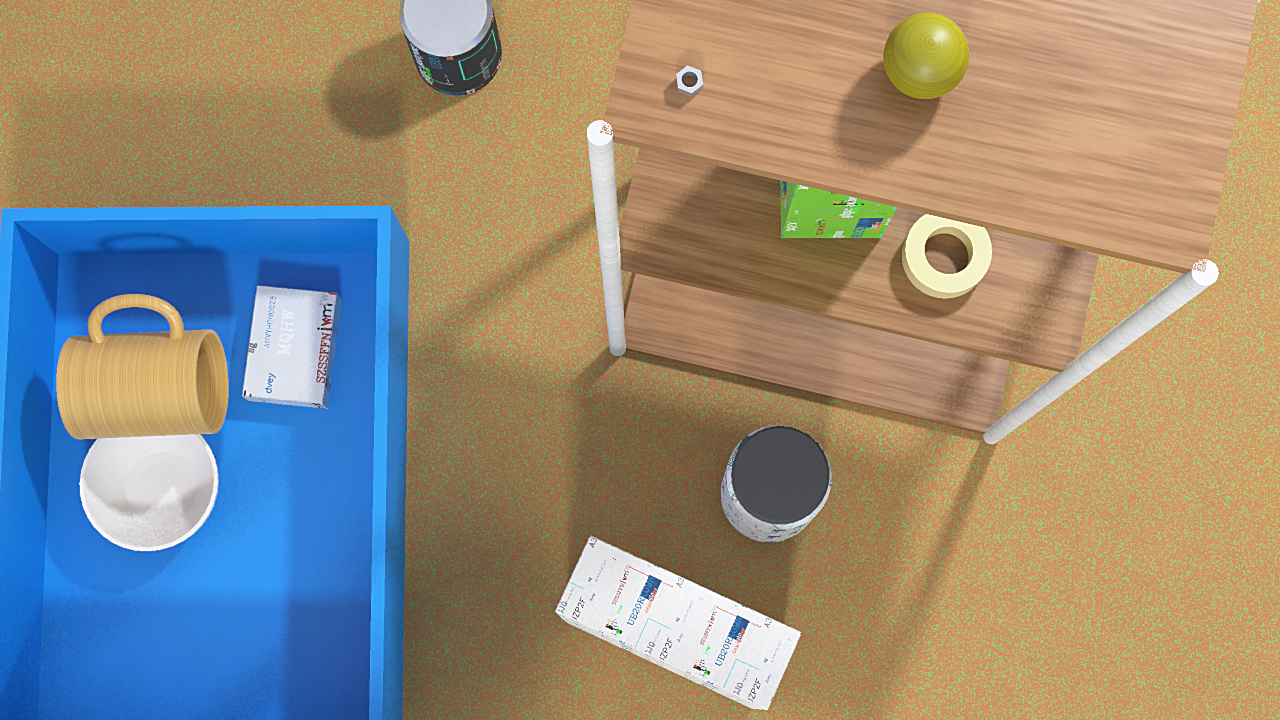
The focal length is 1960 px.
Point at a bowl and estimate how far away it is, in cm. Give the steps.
Pixel: (149, 489)
Edge pixels: (81, 496), (217, 490)
Size in the image = √((217 - 81)² + (496 - 490)²) = 136 px
Real size ≈ 10.5 cm
Depth = focal length × real size / size in the image = 1960 × 10.5 / 136 = 151.3 cm
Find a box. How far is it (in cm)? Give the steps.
Pixel: (677, 624)
Edge pixels: (571, 576), (783, 673)
Size in the image = √((783 - 571)² + (673 - 576)²) = 233 px
Real size ≈ 16.3 cm
Depth = focal length × real size / size in the image = 1960 × 16.3 / 233 = 137.1 cm
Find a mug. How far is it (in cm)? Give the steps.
Pixel: (142, 378)
Edge pixels: (57, 368), (225, 361)
Size in the image = √((225 - 57)² + (368 - 361)²) = 168 px
Real size ≈ 13.0 cm
Depth = focal length × real size / size in the image = 1960 × 13.0 / 168 = 151.7 cm
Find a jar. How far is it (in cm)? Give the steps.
Pixel: (775, 483)
Edge pixels: (729, 461), (821, 507)
Size in the image = √((821 - 729)² + (507 - 461)²) = 103 px
Real size ≈ 7.6 cm
Depth = focal length × real size / size in the image = 1960 × 7.6 / 103 = 144.6 cm
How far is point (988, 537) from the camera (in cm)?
158.0
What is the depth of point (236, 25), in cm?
165.7
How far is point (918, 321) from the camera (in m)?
1.290
